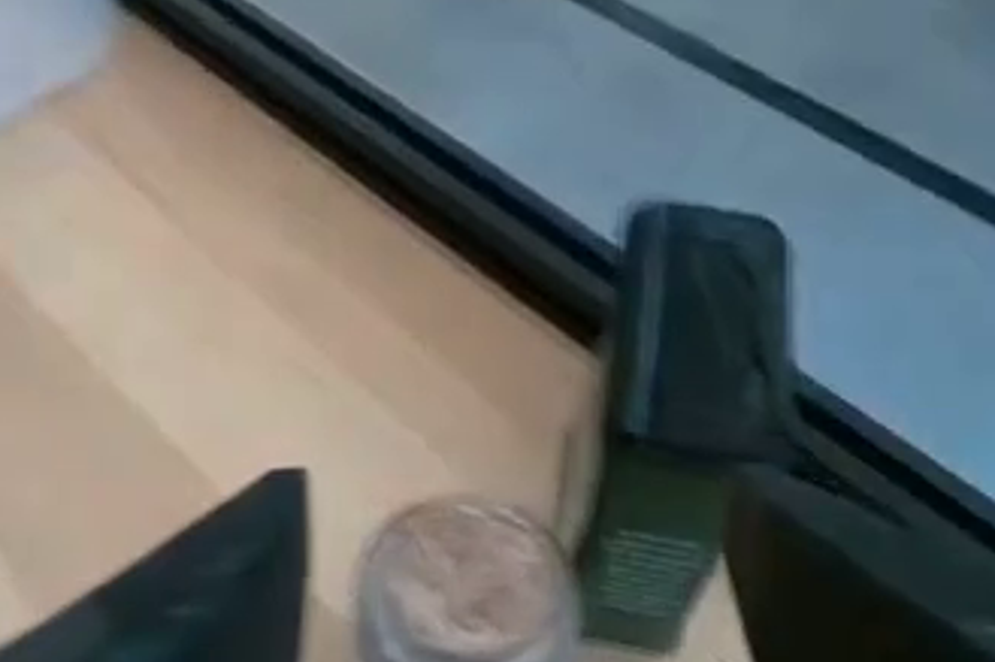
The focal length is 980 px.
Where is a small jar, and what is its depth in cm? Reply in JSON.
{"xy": [470, 615], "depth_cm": 16.4}
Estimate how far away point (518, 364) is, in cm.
26.7
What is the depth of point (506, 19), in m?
1.836
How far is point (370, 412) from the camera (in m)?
0.256
